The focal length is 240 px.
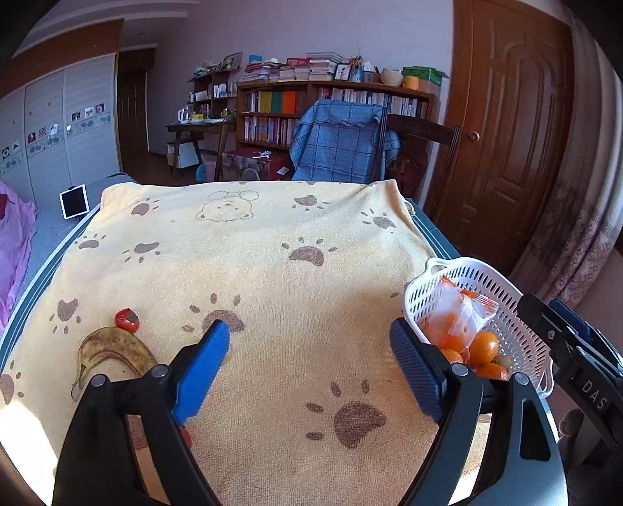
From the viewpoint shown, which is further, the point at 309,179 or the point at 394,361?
the point at 309,179

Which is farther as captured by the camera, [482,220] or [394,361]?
[482,220]

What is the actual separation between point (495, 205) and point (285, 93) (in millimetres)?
1689

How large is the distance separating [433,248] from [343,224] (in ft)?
0.558

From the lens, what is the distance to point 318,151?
1.321 meters

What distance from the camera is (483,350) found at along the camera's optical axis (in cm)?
18.3

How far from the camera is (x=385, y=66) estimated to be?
1.071 meters

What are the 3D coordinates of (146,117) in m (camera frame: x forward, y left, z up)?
(3.678, 3.577, 3.060)

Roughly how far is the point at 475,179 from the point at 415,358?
5.082 feet

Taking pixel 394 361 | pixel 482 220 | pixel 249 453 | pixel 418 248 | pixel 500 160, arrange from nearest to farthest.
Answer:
pixel 249 453
pixel 394 361
pixel 418 248
pixel 500 160
pixel 482 220

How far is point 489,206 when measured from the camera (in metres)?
1.165

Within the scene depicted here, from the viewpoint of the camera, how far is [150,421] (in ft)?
0.147

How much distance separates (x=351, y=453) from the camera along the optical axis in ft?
0.457

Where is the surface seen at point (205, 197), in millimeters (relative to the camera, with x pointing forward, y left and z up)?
(422, 199, 115)

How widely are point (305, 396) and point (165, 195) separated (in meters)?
0.447

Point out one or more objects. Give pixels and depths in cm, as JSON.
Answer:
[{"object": "basket", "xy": [487, 280], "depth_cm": 22.9}, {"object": "yellow paw-print cloth", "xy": [273, 253], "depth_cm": 31.6}, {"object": "small red fruit", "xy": [127, 319], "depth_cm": 18.5}, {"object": "spotted banana", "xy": [113, 354], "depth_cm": 15.6}, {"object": "blue blanket", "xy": [343, 148], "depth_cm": 123.6}]

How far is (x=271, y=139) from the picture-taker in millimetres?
1793

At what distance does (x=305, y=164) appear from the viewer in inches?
54.75
